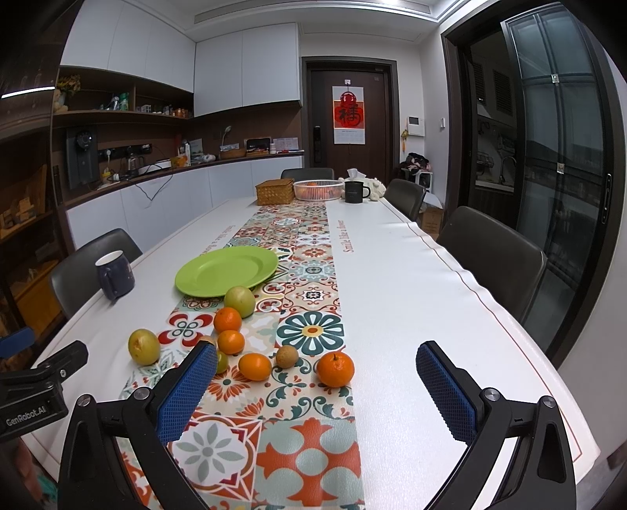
<question>What's the depth of point (x=298, y=408) in this frame in centimetres? No need to be exact. Format: JSON</question>
<answer>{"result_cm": 22}</answer>
<question>Point (x=337, y=272) is how far from the camera in centimetres? No need to be exact. Format: JSON</question>
<answer>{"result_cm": 48}</answer>
<question>What depth would a depth sensor at the camera report for point (x=413, y=137) in centimetres? No need to be exact. Format: JSON</question>
<answer>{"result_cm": 209}</answer>
